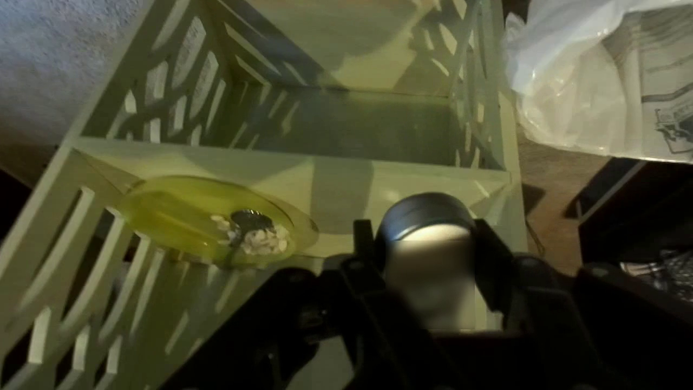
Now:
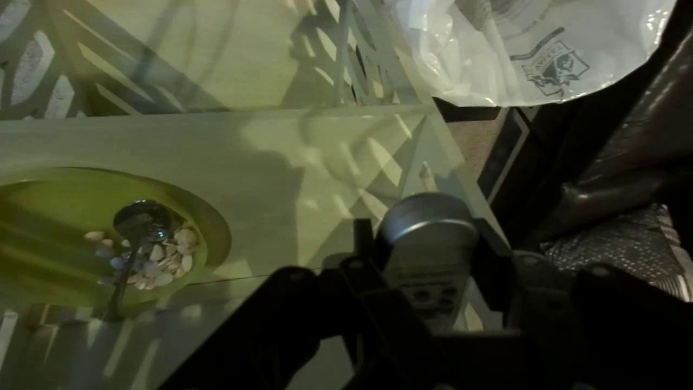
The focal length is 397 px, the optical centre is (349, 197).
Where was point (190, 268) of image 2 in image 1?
[284, 249]
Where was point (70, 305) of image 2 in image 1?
[197, 254]
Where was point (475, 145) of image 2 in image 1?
hidden
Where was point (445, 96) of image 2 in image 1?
[544, 143]
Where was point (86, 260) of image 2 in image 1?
[211, 229]
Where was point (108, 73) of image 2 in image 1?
[246, 49]
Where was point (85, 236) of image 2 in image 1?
[211, 217]
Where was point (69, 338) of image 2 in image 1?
[195, 273]
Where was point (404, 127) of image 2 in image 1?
[482, 190]
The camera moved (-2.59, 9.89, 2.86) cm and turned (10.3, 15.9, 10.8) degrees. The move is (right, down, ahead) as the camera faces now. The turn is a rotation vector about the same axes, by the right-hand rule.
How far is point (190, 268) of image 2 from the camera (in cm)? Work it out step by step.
In image 1: (284, 249)
Lens distortion: small
Without the rotation = (284, 249) rotated by (-10.3, -15.9, -10.8) degrees = (177, 357)
Shift in y = 357 − 268 = 89 px
Pixels from centre = 357 − 197 = 160 px
Depth = (focal length × move down − pixels from centre × move ahead) / shift = (397 × 9.89 − 160 × 2.86) / 89 = (3926.33 − 457.6) / 89 = 3468.73 / 89 = 39.0 cm
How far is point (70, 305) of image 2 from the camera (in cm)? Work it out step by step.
In image 1: (197, 254)
Lens distortion: small
Without the rotation = (197, 254) rotated by (-10.3, -15.9, -10.8) degrees = (63, 393)
Shift in y = 393 − 305 = 88 px
Pixels from centre = 393 − 197 = 196 px
Depth = (focal length × move down − pixels from centre × move ahead) / shift = (397 × 9.89 − 196 × 2.86) / 88 = (3926.33 − 560.56) / 88 = 3365.77 / 88 = 38.2 cm
